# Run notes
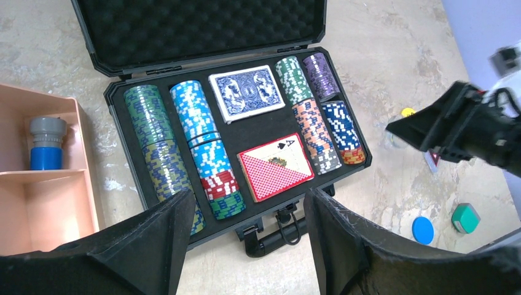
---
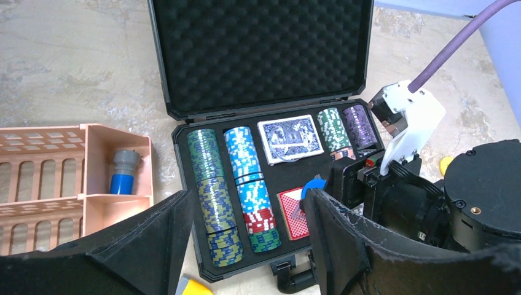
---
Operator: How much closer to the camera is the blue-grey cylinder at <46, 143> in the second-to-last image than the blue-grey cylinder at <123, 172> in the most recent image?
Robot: 6.5 cm.
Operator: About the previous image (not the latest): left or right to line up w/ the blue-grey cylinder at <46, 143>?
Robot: Left.
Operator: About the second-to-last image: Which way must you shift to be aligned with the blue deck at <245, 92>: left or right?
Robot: Left.
